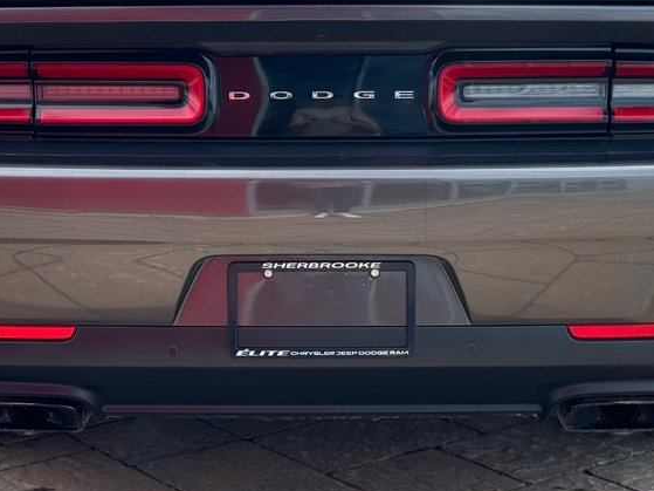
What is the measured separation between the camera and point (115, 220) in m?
2.71

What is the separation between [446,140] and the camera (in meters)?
2.77

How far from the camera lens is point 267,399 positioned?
2.88 meters

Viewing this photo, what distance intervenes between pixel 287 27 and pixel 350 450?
139 cm

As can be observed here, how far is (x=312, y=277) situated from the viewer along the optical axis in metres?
2.75

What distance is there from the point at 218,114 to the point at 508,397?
2.65 feet

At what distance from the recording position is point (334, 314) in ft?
9.10

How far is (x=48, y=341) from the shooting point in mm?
2863

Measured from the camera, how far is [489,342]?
2796 millimetres

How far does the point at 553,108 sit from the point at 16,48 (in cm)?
106

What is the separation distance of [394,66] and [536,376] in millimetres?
674

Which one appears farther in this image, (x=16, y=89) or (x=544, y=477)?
(x=544, y=477)

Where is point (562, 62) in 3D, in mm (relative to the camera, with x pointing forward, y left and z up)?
(2774, -457, 354)

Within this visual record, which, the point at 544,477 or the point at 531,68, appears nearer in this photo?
the point at 531,68

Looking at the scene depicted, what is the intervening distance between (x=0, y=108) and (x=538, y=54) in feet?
3.47

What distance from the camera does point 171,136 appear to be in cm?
278

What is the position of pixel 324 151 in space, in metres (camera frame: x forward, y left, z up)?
(2.74, 0.00, 0.18)

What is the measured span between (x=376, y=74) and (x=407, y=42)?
86 millimetres

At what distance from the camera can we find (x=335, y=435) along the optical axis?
3.84 metres

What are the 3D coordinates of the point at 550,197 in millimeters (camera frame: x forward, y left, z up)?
(2702, -420, 90)
